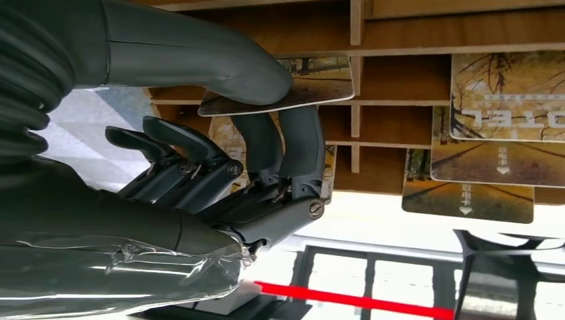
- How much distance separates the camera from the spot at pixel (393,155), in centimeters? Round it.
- approximately 17 cm
